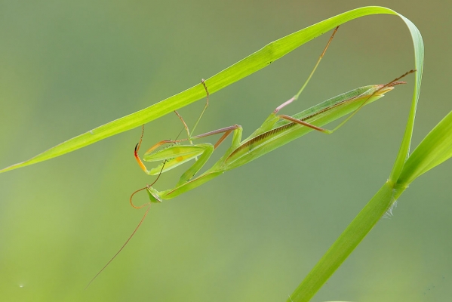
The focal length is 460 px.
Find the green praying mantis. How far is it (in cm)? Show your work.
Pixel: (247, 146)
Edges: (91, 280), (413, 72)
Span in the image = √((413 − 91)² + (280 − 72)²) = 383 px
Real span ≈ 9.3 cm
Distance = focal length × real span ÷ span in the image = 460 × 9.3 ÷ 383 = 11.2 cm
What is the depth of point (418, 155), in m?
0.082
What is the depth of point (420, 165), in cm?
8.2
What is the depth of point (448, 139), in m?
0.080
